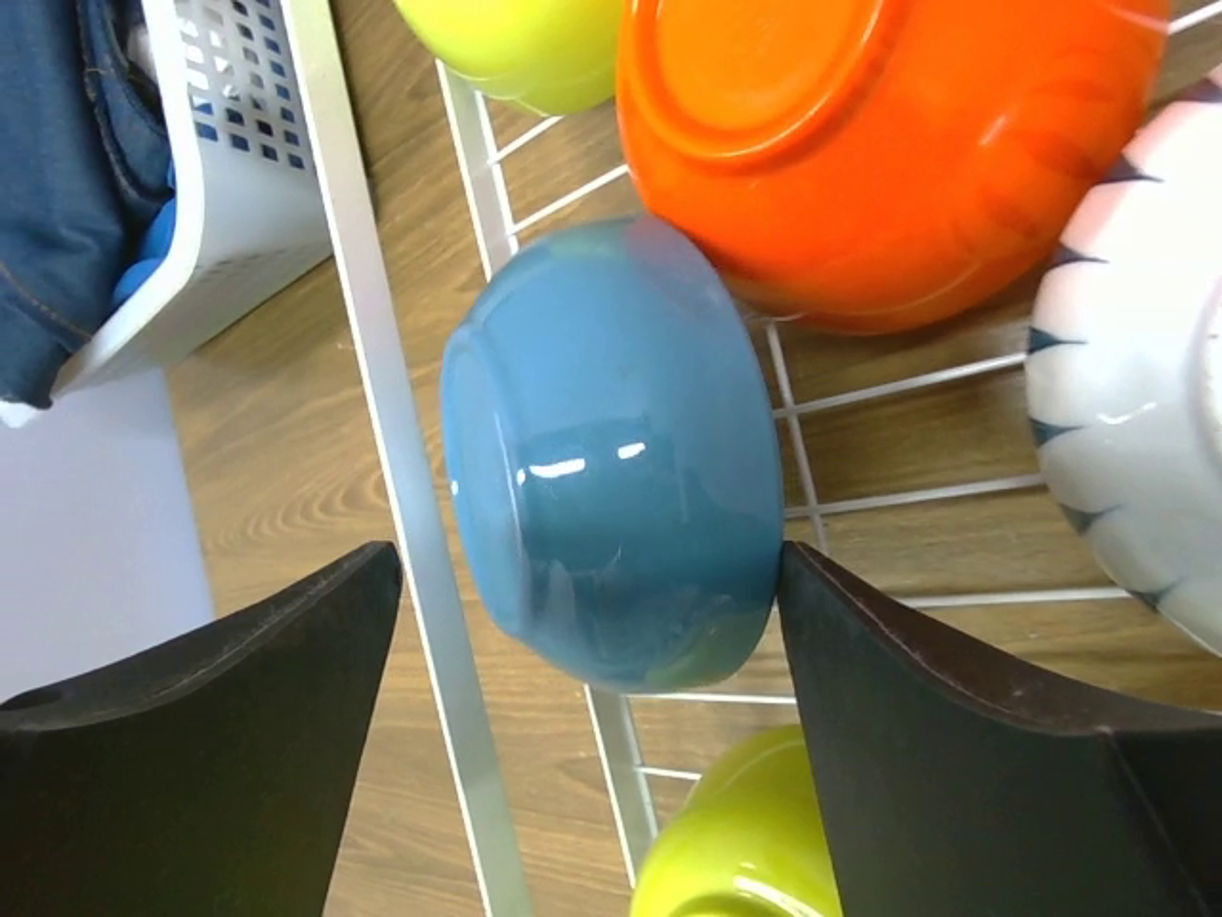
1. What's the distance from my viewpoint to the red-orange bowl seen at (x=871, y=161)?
That's 5 inches.
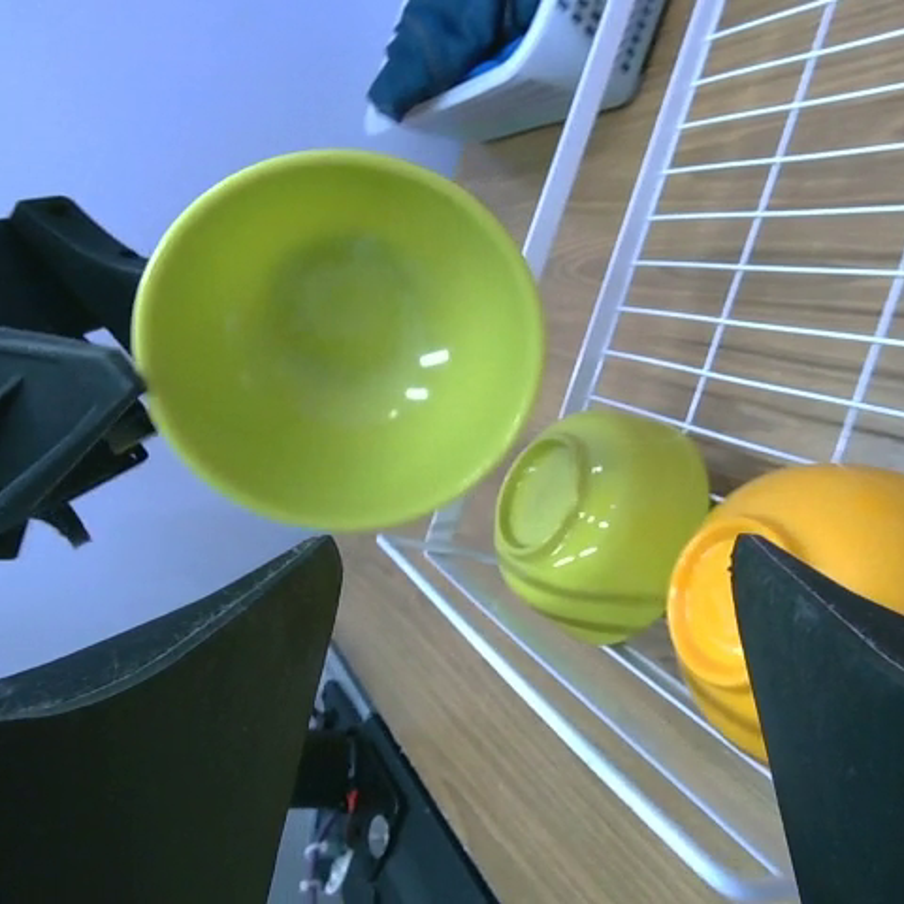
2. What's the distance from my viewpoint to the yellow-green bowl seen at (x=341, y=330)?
That's 9 inches.
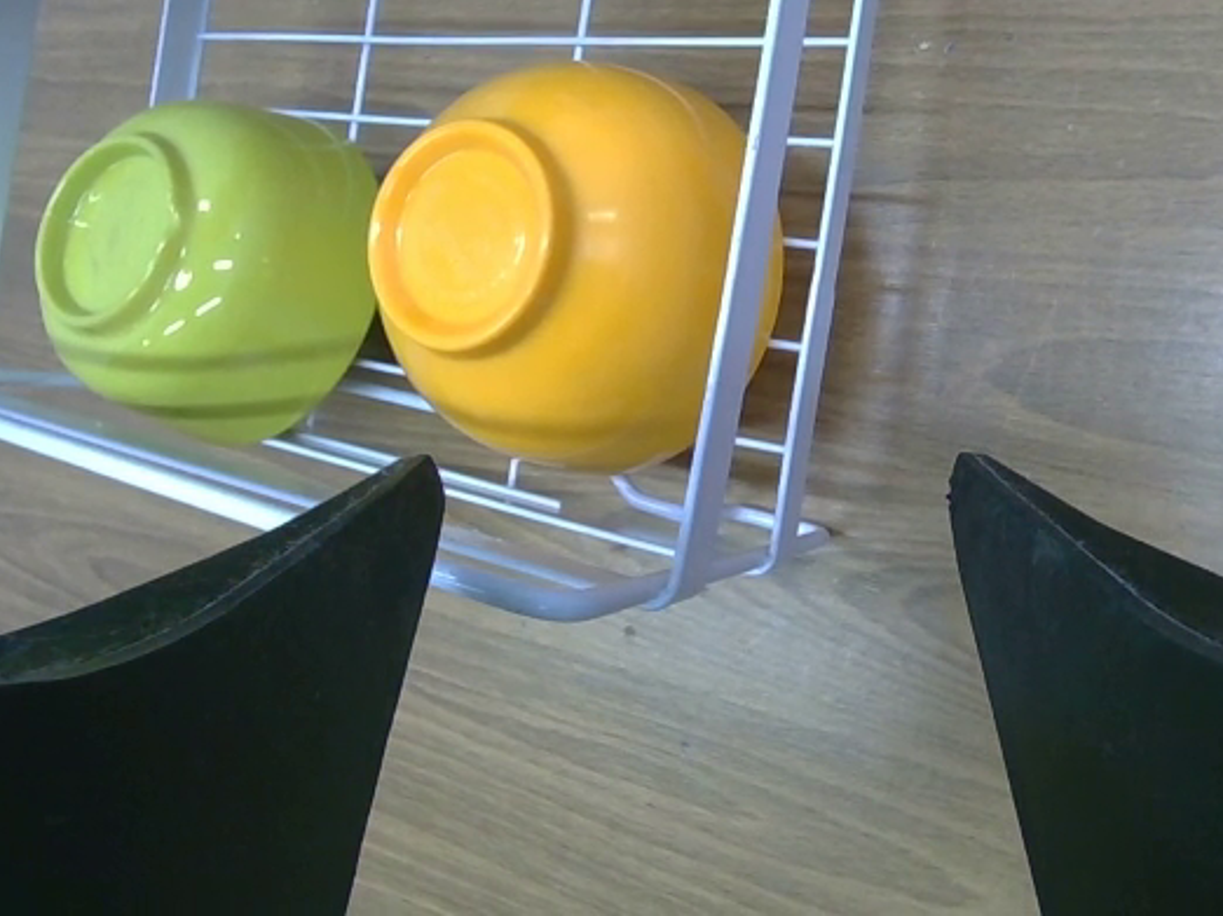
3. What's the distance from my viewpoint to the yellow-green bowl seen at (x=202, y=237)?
That's 10 inches.
